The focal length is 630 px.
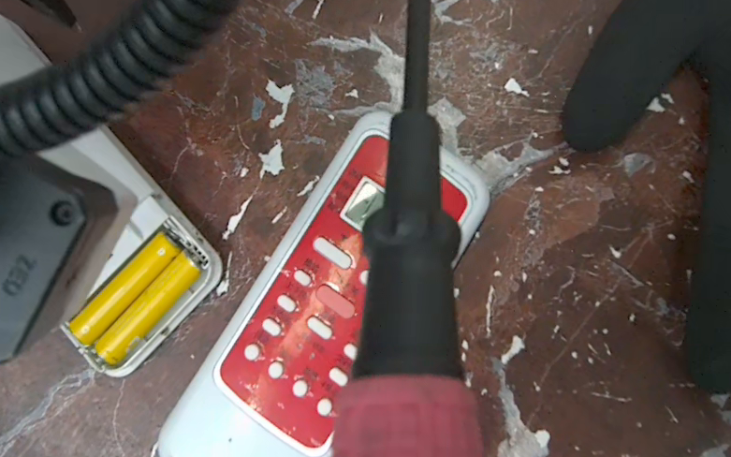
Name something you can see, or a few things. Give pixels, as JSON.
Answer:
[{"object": "screwdriver", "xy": [409, 274]}]

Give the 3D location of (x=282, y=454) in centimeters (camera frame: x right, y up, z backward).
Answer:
(-2.6, -6.7, -21.4)

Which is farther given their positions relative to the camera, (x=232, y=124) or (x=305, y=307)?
(x=232, y=124)

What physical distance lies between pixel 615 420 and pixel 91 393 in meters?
0.184

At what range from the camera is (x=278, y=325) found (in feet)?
0.706

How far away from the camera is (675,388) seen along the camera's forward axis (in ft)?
0.729

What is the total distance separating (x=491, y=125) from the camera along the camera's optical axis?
0.233 meters

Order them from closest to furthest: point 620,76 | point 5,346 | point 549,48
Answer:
point 5,346 < point 620,76 < point 549,48

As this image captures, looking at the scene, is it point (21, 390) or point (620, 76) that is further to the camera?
point (21, 390)

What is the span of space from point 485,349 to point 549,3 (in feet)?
0.409

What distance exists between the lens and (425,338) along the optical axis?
0.287 feet

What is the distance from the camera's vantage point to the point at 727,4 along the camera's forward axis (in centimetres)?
20.6

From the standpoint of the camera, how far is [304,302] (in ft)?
0.710

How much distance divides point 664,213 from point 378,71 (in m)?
0.116

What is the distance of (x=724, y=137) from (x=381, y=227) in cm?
16.0

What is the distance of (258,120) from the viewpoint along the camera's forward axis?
0.789 ft

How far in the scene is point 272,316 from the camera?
0.217 meters

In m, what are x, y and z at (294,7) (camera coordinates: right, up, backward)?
(-0.028, 0.081, -0.242)
